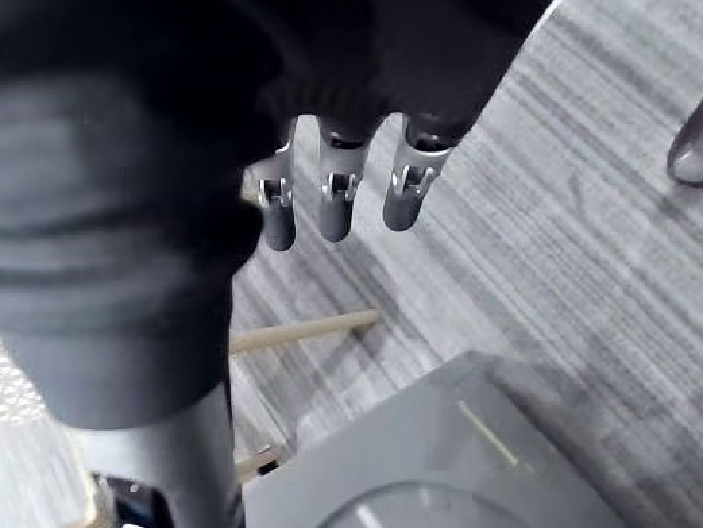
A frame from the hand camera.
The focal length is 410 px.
Given point (209, 521) and point (555, 54), return the one farther from the camera.
A. point (555, 54)
B. point (209, 521)
=> A. point (555, 54)
What's the depth to point (358, 346)?
A. 727 millimeters
B. 1207 millimeters
=> A. 727 millimeters
What's the depth of point (479, 309) in this frame?
A. 603 millimeters
B. 394 millimeters
=> A. 603 millimeters
Find the depth of point (510, 38).
A. 77 millimeters
B. 52 millimeters
C. 114 millimeters
D. 169 millimeters
=> A. 77 millimeters
Of point (50, 242) and point (686, 498), which sits deeper in the scene?
A. point (50, 242)
B. point (686, 498)
=> B. point (686, 498)
How long would a straight line from point (555, 54) to point (686, 498) be?
A. 308 millimeters
B. 169 millimeters
C. 93 millimeters
D. 561 millimeters
=> D. 561 millimeters
Any idea how far point (50, 242) is from point (479, 309)?
A. 159 millimeters
B. 605 millimeters
C. 310 millimeters
=> B. 605 millimeters
